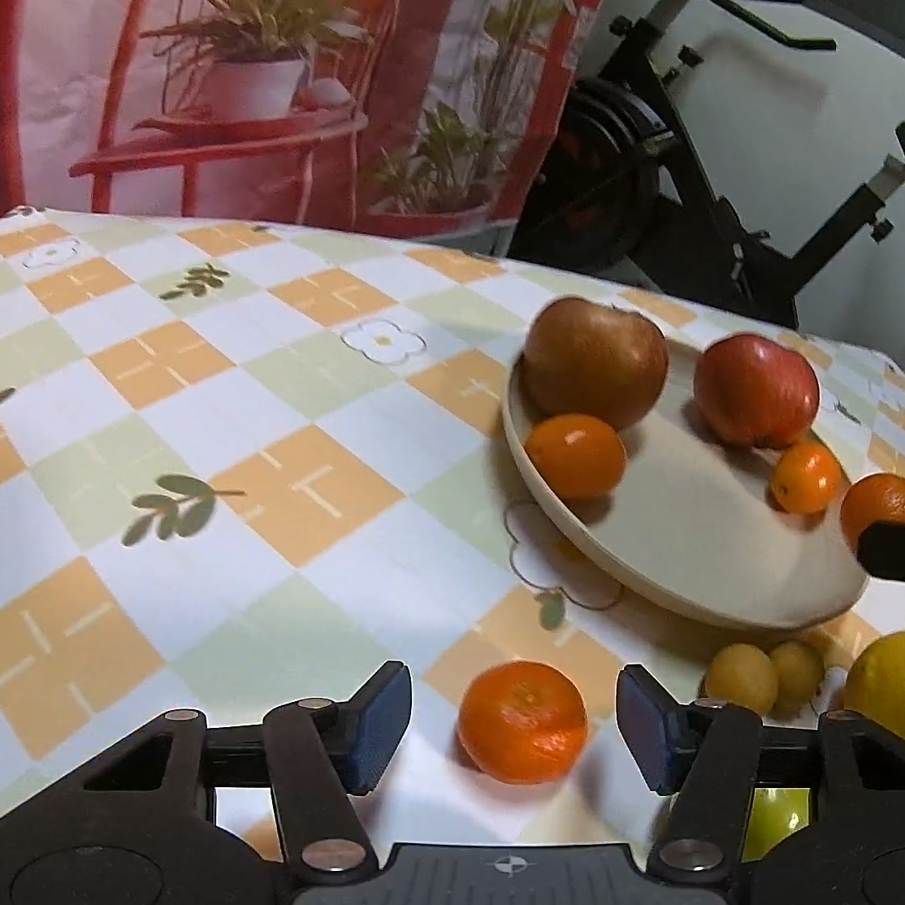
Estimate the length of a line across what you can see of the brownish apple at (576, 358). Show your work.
Physical size ≈ 6.4 cm
Edge pixels: (524, 347), (665, 379)
Size in the image = sqrt((665 - 524)^2 + (379 - 347)^2) = 145 px
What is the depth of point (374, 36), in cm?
62.6
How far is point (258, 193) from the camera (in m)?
0.69
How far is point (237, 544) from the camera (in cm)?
19.6
